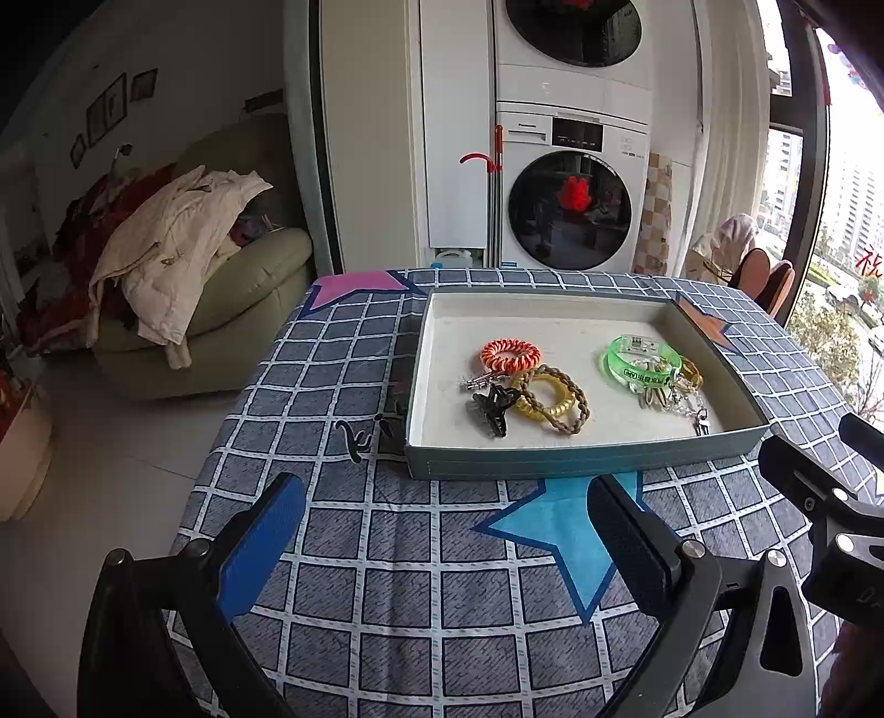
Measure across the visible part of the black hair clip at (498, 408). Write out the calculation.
Real size: about 2.9 cm
Endpoints: (485, 417), (519, 396)
Apparent size = sqrt((519 - 485)^2 + (417 - 396)^2) = 40 px
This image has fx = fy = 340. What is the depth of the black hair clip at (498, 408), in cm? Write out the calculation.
Distance = focal length * real size / apparent size = 340 * 2.9 / 40 = 24.6 cm
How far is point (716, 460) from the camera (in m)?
0.204
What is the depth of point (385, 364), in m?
0.312
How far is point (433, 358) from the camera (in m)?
0.313
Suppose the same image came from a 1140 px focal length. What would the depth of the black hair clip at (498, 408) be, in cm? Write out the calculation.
Distance = focal length * real size / apparent size = 1140 * 2.9 / 40 = 82.7 cm
